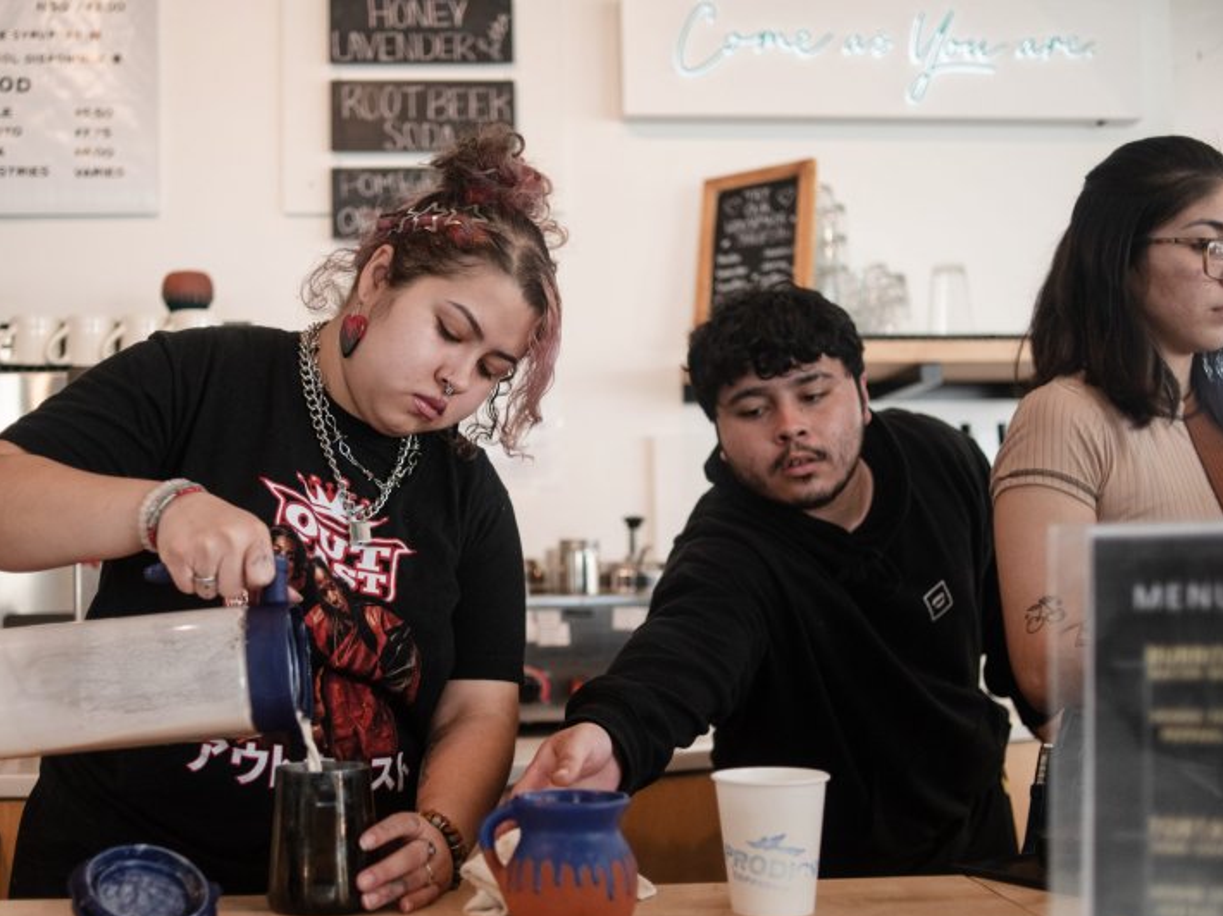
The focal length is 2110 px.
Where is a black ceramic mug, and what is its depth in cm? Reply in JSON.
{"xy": [319, 837], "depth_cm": 170.8}
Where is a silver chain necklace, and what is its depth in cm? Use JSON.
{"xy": [343, 446], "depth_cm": 199.8}
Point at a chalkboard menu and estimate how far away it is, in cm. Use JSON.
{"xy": [414, 112], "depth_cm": 370.0}
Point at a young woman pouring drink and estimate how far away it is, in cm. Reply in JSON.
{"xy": [345, 507], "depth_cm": 196.8}
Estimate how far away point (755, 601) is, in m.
2.25
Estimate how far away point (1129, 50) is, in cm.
382.8
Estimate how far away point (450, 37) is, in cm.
371.5
